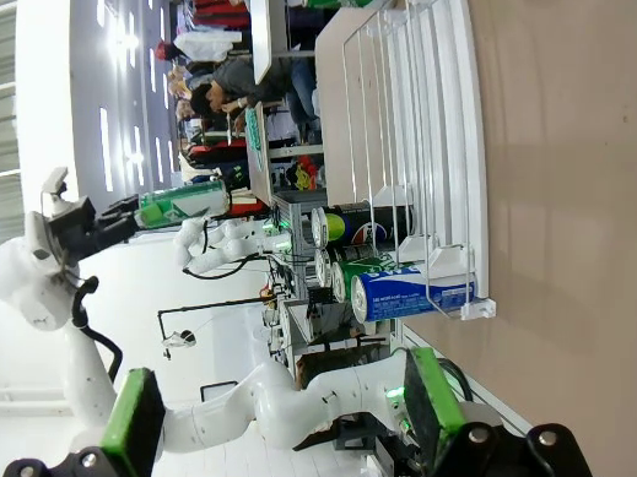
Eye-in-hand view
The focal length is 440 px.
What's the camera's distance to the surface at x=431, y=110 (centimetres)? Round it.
About 53 centimetres
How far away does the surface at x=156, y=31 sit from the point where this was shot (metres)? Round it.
About 6.81 metres
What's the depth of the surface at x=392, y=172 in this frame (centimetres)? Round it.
About 68 centimetres
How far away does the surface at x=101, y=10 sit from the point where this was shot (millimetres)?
About 4858 millimetres
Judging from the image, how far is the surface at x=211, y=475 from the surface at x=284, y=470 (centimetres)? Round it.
About 64 centimetres
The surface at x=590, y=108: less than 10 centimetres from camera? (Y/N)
N
